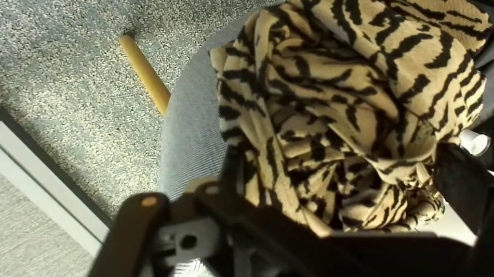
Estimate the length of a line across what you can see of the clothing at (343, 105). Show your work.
Physical size ≈ 12.3 cm
Endpoints: (220, 121), (482, 89)
Size in pixels = √((482 - 220)² + (121 - 89)²) = 264 px
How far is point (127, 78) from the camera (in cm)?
90.9
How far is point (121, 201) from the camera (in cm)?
106.2
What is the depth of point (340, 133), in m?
0.144
